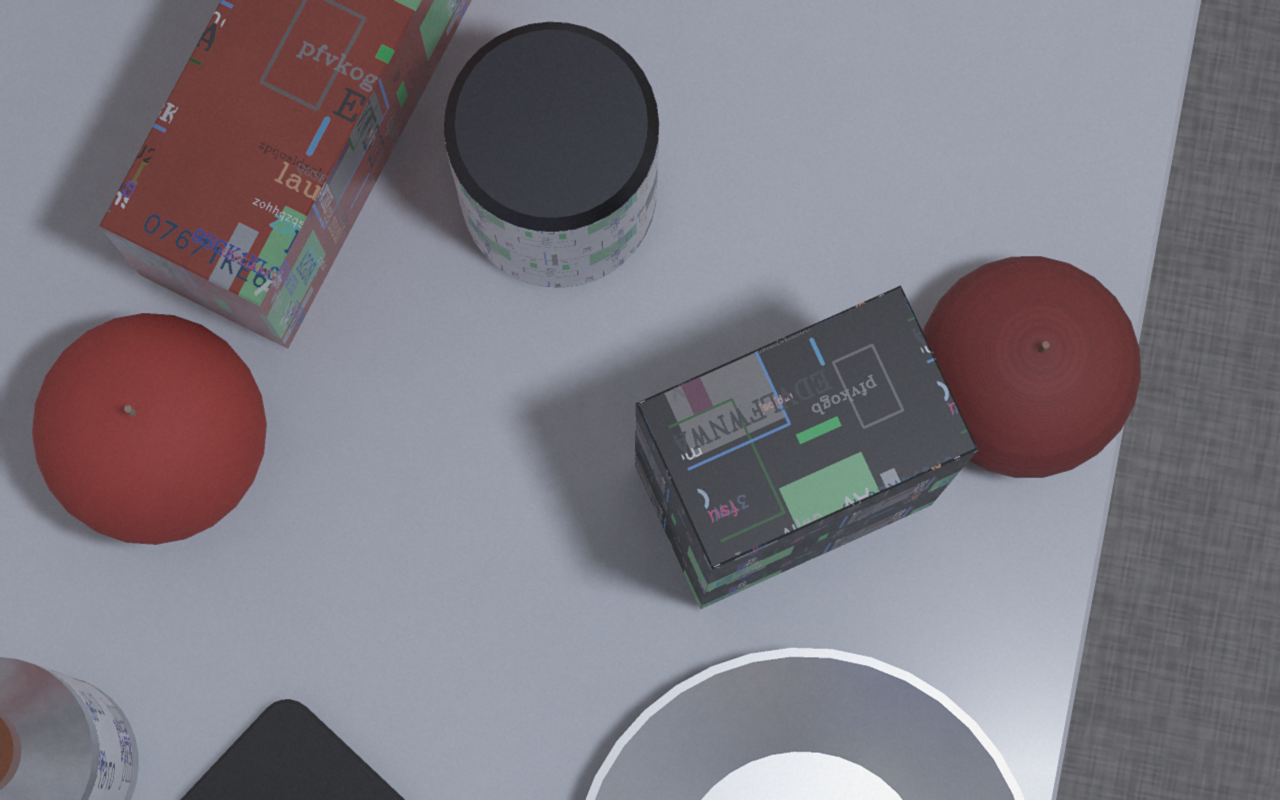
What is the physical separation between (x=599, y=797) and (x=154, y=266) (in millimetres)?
249

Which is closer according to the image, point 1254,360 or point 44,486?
point 44,486

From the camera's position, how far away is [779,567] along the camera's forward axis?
1.095 meters

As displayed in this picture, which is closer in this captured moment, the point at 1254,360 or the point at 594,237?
the point at 594,237

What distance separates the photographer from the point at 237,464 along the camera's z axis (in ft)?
3.533

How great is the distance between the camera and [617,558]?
1.129m

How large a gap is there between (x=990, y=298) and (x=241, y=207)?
0.265 metres

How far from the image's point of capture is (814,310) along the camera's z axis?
45.00 inches

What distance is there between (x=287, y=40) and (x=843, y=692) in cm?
30.7

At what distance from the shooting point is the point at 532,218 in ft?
3.400

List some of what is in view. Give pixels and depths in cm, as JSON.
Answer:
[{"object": "box", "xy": [800, 446], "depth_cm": 97.8}]

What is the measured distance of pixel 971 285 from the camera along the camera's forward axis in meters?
1.086

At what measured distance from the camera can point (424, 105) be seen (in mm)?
1154

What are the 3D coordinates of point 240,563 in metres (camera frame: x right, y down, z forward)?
(-0.148, 0.061, 1.128)

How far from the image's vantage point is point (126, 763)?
1.089 metres

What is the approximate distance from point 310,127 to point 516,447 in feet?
0.497

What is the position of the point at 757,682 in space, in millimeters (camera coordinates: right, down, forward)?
(43, 102, 1103)
